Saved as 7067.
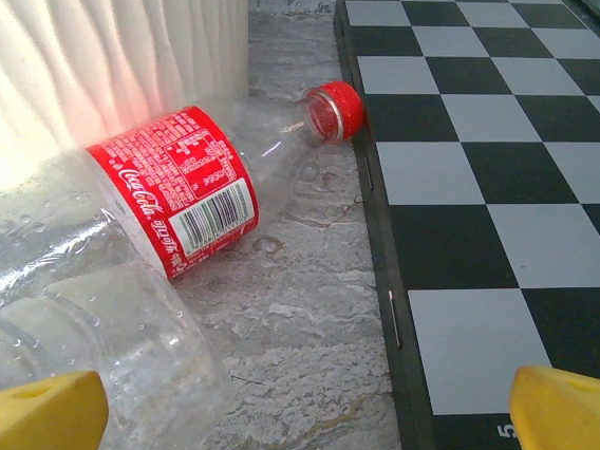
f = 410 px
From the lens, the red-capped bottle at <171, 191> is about 15 cm away.
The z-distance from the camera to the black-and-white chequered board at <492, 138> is 19 cm.
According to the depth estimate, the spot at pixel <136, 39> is 16 cm from the camera.
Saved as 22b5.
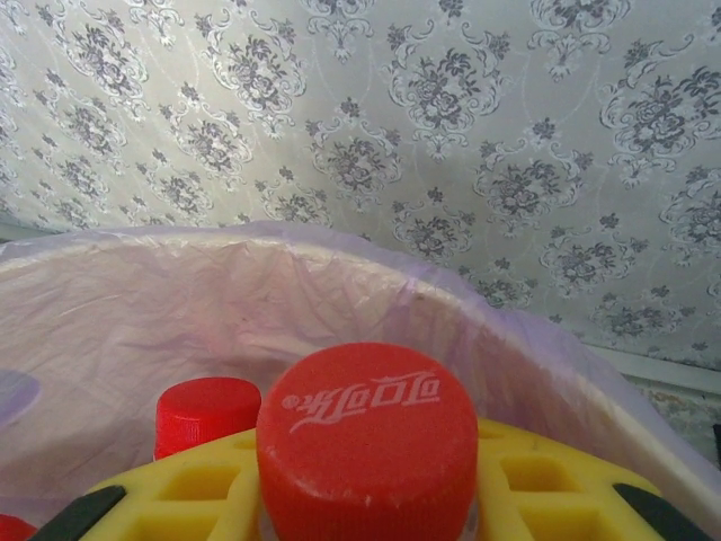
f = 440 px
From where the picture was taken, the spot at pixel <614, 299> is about 35 cm away.
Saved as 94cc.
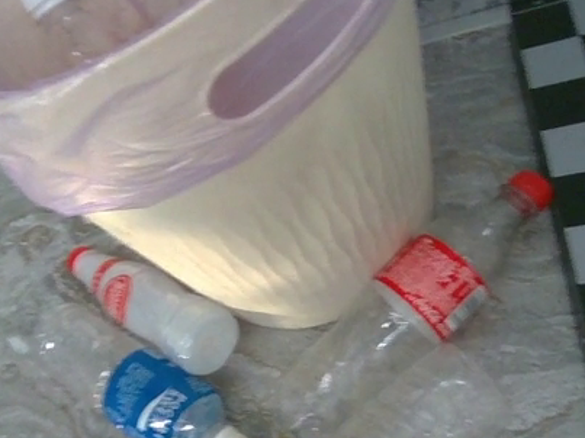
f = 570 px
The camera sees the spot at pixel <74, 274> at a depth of 56 cm.
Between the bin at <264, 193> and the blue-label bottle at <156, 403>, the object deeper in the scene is the blue-label bottle.
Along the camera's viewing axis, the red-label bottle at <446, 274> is 37 cm out.
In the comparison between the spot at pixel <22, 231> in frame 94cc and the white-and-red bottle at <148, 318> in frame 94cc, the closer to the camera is the white-and-red bottle at <148, 318> in frame 94cc.
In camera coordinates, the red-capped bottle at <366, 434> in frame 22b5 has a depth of 6 cm.
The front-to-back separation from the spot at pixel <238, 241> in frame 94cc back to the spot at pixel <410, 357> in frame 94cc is 9 cm.
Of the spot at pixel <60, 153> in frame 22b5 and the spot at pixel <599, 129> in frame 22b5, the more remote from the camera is the spot at pixel <60, 153> in frame 22b5.
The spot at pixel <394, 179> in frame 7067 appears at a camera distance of 18 cm.
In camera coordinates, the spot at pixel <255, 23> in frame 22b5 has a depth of 25 cm.
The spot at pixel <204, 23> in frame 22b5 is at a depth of 25 cm.
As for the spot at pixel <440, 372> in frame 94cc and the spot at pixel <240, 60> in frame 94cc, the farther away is the spot at pixel <440, 372> in frame 94cc.
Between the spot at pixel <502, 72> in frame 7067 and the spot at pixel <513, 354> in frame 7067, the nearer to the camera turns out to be the spot at pixel <513, 354> in frame 7067.
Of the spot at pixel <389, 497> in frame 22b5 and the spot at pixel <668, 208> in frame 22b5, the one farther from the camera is the spot at pixel <668, 208> in frame 22b5.
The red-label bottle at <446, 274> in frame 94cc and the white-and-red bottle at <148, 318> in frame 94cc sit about 22 cm from each other.
